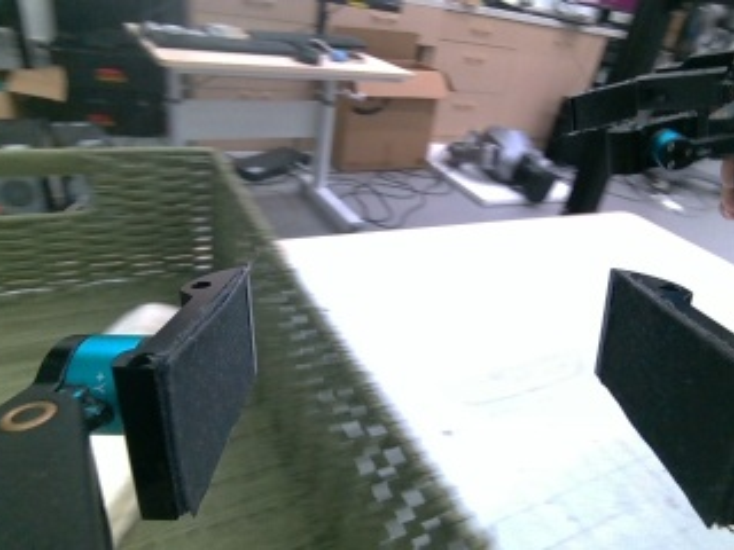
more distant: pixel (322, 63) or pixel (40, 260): pixel (322, 63)
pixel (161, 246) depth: 41.5 centimeters
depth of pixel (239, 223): 33.0 centimeters
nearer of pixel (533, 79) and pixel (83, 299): pixel (83, 299)
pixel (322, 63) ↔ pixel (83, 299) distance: 136.6 centimeters
